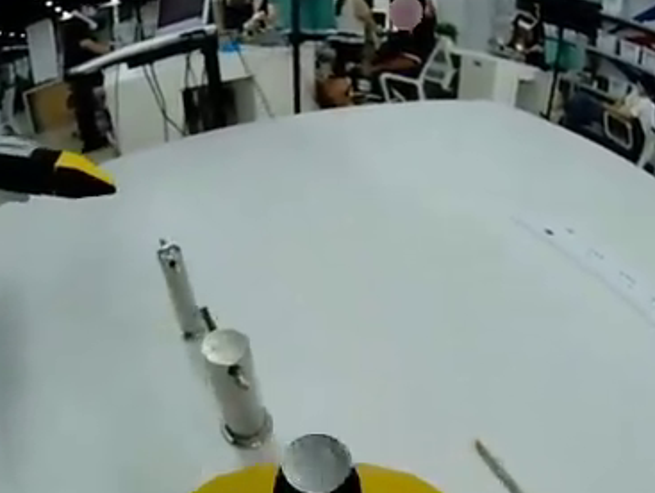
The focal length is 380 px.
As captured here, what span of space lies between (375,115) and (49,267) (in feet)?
1.927

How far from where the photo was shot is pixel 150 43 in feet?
1.756

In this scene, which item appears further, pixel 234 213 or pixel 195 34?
pixel 195 34

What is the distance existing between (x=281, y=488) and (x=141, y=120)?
2.028 metres

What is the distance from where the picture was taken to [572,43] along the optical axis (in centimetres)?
292.8

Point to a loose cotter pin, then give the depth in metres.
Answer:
(505, 476), 0.149 metres

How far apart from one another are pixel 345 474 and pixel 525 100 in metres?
4.043

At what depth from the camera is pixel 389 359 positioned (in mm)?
215

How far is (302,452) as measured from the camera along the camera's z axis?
9.6 centimetres

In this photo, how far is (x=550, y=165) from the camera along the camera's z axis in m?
0.536

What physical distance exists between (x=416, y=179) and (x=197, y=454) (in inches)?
14.53

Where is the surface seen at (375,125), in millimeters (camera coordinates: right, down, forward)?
(82, -204, 615)

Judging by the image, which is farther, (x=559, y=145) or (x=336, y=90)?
(x=336, y=90)

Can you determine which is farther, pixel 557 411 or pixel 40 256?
pixel 40 256

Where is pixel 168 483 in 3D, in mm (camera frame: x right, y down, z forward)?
(-75, 111, 144)

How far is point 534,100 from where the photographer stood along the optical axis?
126.64 inches

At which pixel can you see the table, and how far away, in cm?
(452, 274), 28.5 cm

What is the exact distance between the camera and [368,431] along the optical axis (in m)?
0.175

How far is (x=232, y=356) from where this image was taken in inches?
5.24
